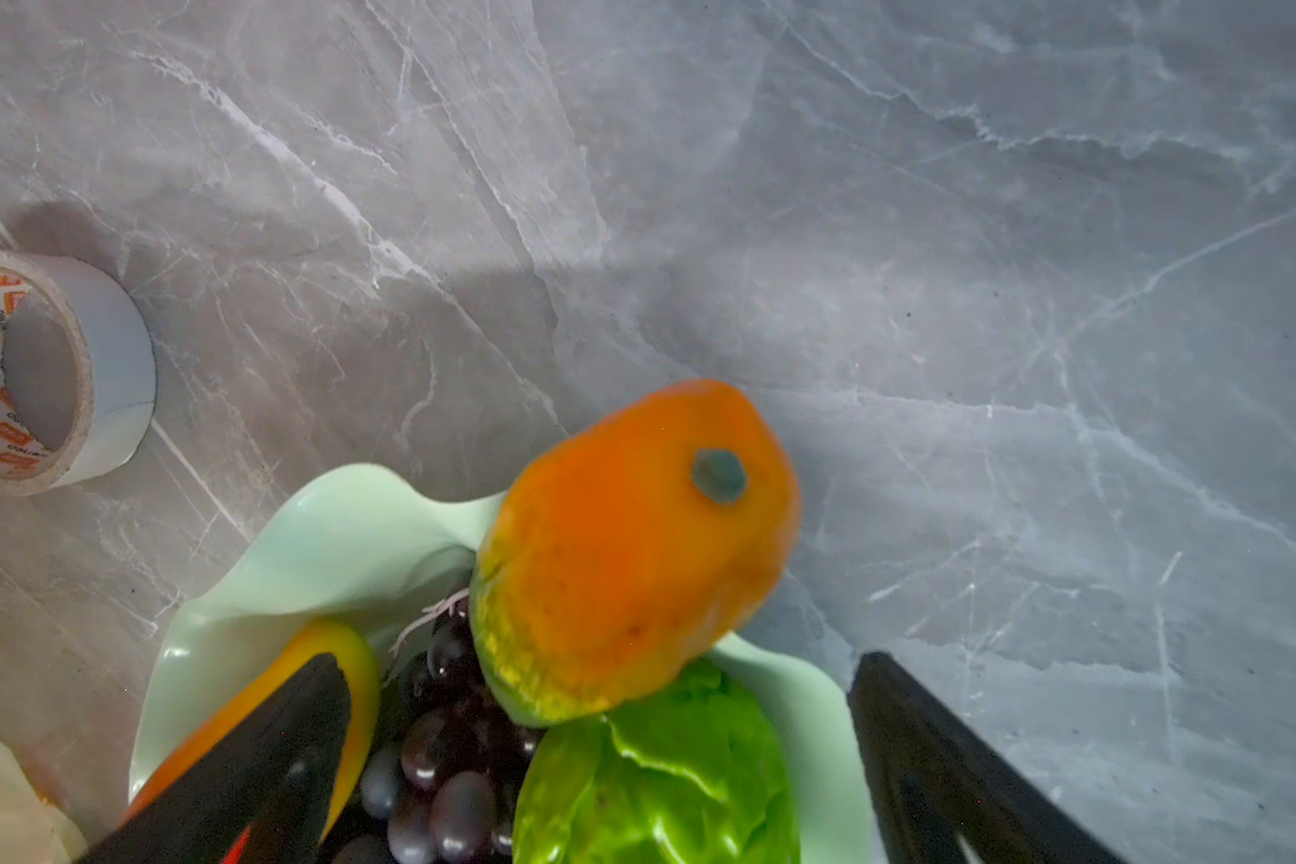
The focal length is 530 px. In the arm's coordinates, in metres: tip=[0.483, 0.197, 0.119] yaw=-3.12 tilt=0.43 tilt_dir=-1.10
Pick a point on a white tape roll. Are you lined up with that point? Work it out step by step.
White tape roll: at (35, 369)
Spot straight below the gripper: (654, 503)
Offset right in the image ≈ -0.280 m
Offset up in the image ≈ 0.044 m
Image right, in the arm's axes = (cos(yaw), sin(yaw)) = (cos(-3.12), sin(-3.12)) = (-1.000, -0.022)
Image up, in the arm's axes = (-sin(yaw), cos(yaw)) = (0.022, -1.000)
Move = offset right × image right + offset up × image up = -0.280 × (-1.000, -0.022) + 0.044 × (0.022, -1.000) = (0.281, -0.038) m
Goal = tip + move = (0.483, 0.197) + (0.281, -0.038) = (0.764, 0.159) m
Distance to move = √(0.281² + (-0.038)²) = 0.284 m
Lined up (within 0.02 m)? 0.284 ≥ 0.02, so no
